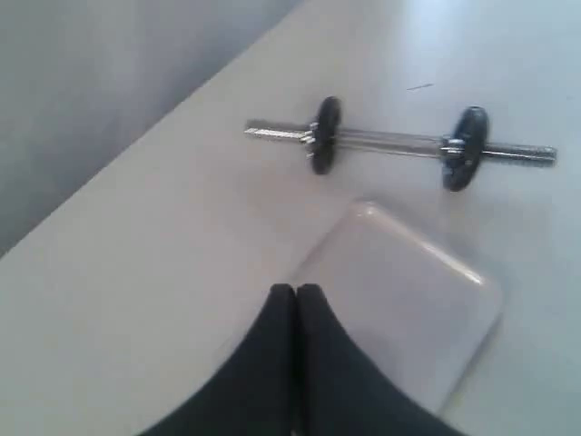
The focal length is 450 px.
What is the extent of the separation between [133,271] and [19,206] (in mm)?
241

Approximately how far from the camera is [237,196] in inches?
22.28

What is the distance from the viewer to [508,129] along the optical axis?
0.564m

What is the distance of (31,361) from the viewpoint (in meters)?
0.502

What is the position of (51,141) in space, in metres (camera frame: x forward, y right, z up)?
(0.622, -0.327, 0.078)

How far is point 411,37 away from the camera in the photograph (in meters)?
0.672

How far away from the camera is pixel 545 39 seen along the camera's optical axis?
0.641m

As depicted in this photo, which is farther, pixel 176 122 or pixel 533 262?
pixel 176 122

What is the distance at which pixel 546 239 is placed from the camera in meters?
0.489

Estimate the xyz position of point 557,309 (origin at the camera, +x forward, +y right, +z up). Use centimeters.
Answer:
(45.3, 27.0, -11.2)

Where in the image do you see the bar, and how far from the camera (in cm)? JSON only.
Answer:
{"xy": [390, 142], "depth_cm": 56.0}

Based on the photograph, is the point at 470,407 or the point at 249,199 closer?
the point at 470,407

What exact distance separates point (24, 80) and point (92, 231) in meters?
0.199

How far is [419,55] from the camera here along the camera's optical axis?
2.127ft

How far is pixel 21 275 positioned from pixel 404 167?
494mm

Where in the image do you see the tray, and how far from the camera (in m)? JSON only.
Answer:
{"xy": [418, 291], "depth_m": 0.475}

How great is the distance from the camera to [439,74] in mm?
625

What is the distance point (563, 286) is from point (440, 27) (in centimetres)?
41.1
